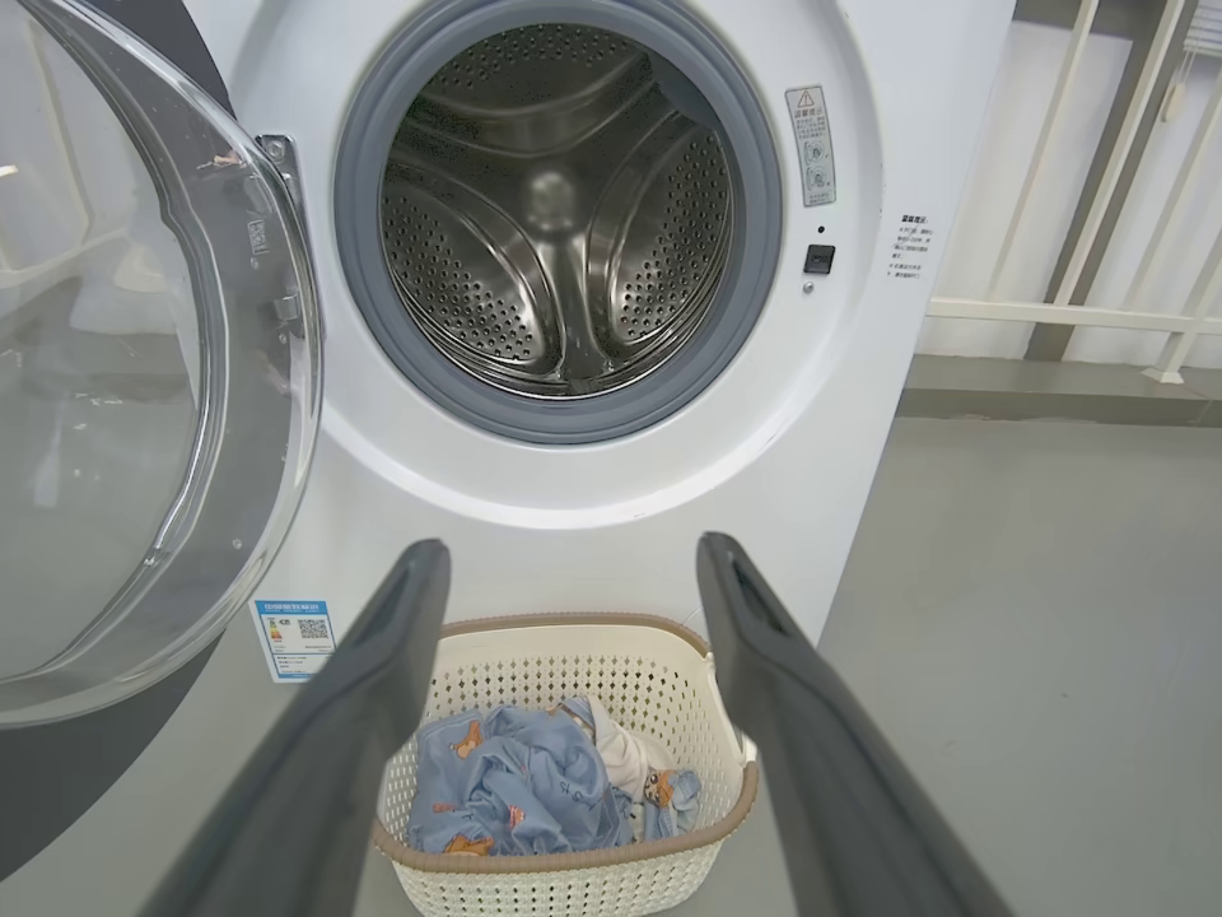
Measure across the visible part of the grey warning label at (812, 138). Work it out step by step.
Actual size ~ 8.1 cm
Edges: (803, 86), (824, 204)
Size in pixels = sqrt((824 - 803)**2 + (204 - 86)**2) = 120 px
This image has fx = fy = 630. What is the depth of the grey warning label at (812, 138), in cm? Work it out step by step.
Depth = focal length * actual size / size in pixels = 630 * 8.1 / 120 = 42.5 cm
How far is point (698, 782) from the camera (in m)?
0.531
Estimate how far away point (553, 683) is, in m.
0.592
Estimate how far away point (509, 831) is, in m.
0.443
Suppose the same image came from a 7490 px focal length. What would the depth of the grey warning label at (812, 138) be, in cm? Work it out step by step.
Depth = focal length * actual size / size in pixels = 7490 * 8.1 / 120 = 505.6 cm
